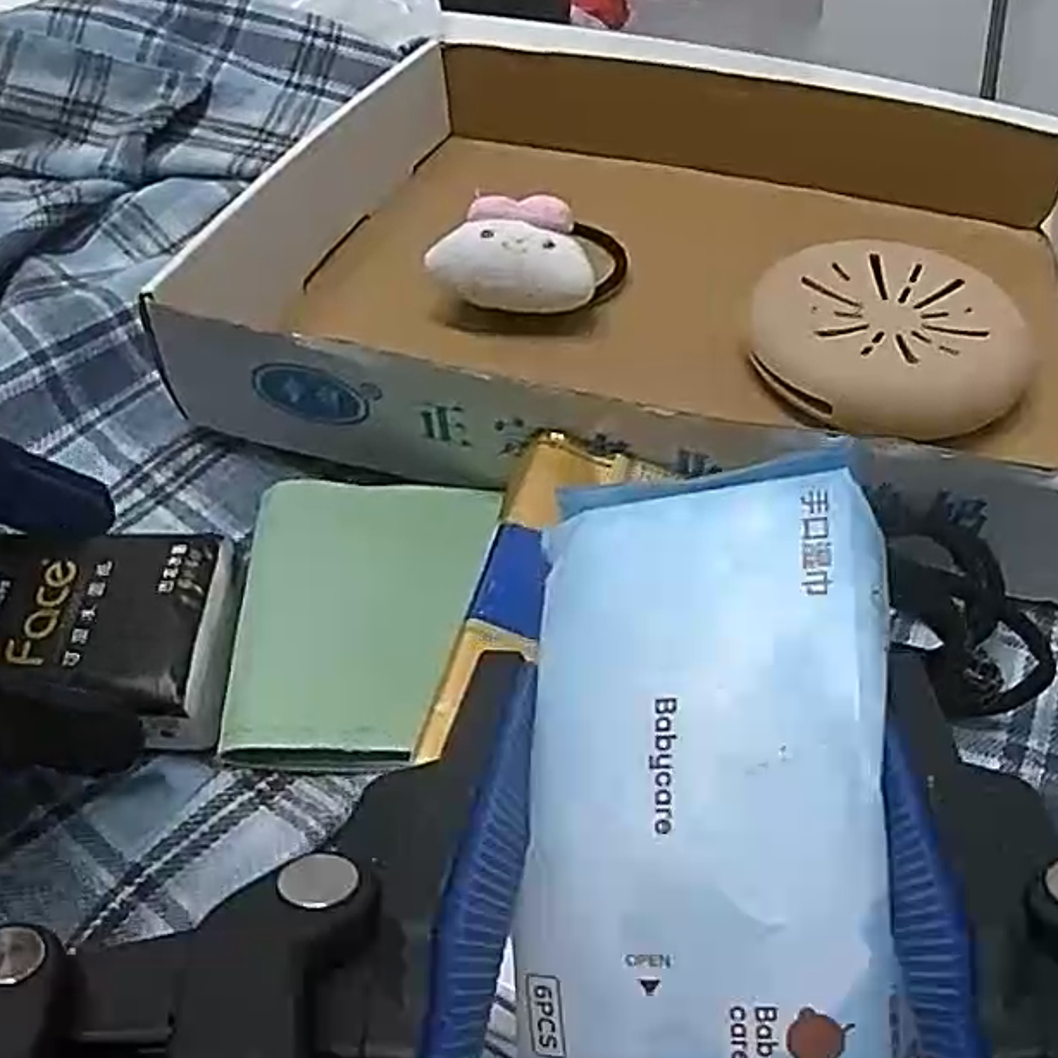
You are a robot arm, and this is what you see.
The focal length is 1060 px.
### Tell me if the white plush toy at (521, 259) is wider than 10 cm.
Nope

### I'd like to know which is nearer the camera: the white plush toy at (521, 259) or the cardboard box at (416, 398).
Looks like the cardboard box.

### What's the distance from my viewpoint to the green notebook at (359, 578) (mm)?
Maybe 213 mm.

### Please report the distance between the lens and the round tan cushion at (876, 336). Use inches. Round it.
Approximately 11 in.

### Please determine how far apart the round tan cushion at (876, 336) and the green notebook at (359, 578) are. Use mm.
It comes to 149 mm.

